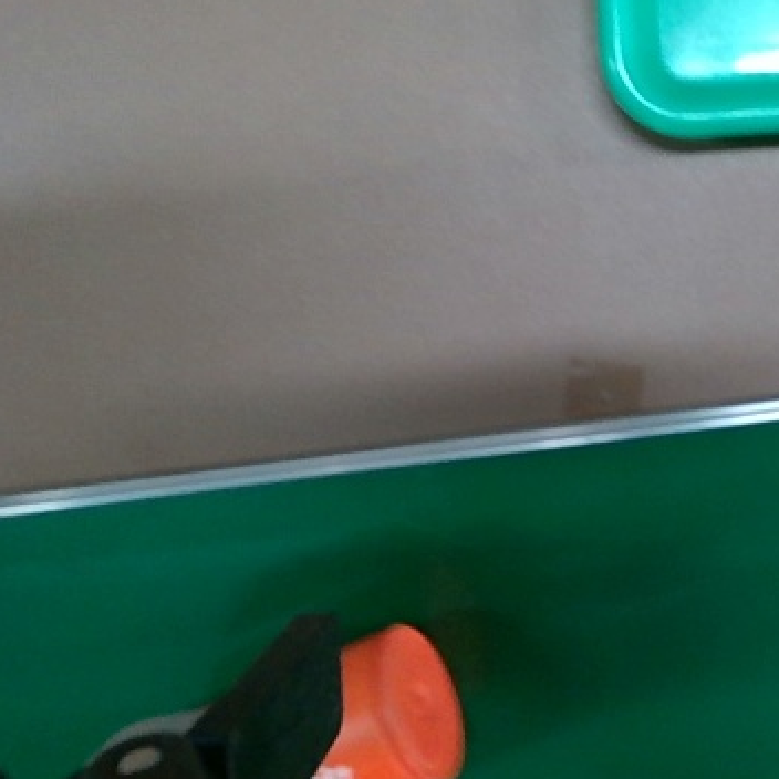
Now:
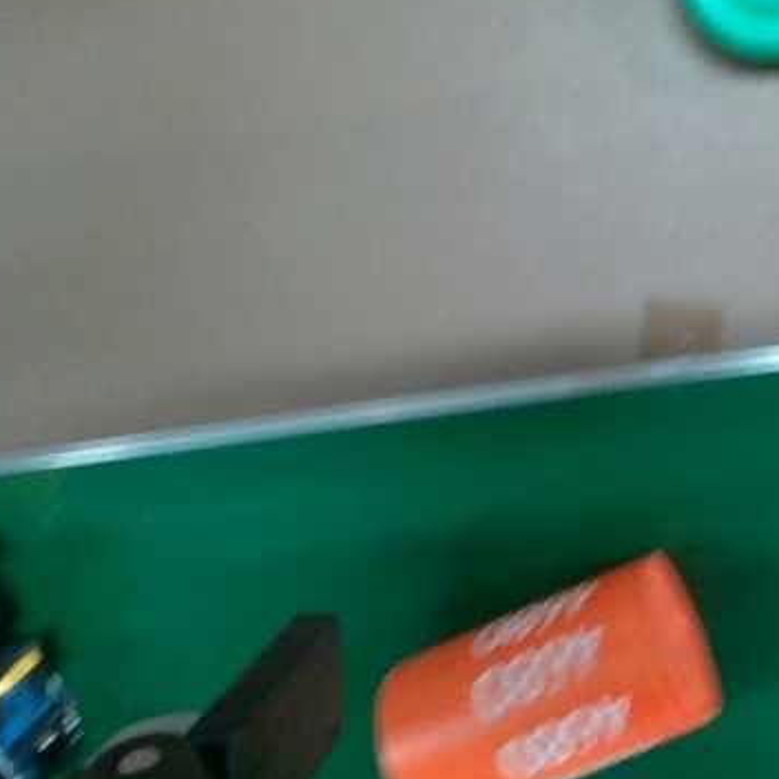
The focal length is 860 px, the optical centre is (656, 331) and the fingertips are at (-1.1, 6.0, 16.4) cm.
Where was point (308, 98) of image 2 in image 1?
[253, 162]
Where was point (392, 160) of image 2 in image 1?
[332, 221]
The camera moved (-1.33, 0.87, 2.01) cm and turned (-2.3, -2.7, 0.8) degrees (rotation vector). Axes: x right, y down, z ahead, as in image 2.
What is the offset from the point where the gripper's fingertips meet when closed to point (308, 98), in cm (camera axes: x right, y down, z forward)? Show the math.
In image 1: (253, 162)
Lens distortion: small
With the camera's turn undone = (253, 162) rotated by (2.3, 2.7, -0.8) degrees = (296, 135)
Shift in y = 135 - 98 = 37 px
Pixels from centre = 135 - 331 = -196 px
Depth = (focal length · move down - pixels from centre · move ahead) / shift = (860 · 0.87 - (-196) · 2.01) / 37 = (748.2 - (-393.96)) / 37 = 1142.16 / 37 = 30.9 cm
Right of the camera = (x - centre x) · depth / focal length = (308 - 656) · 30.9 / 860 = -12.5 cm
Down from the camera = (y - centre y) · depth / focal length = (98 - 331) · 30.9 / 860 = -8.4 cm
From the fingertips = (right, down, depth) - fingertips = (-12.5, -8.4, 30.9) - (-1.1, 6.0, 16.4) = (-11.4, -14.4, 14.5) cm
If I closed now, would that point be between the fingertips? no
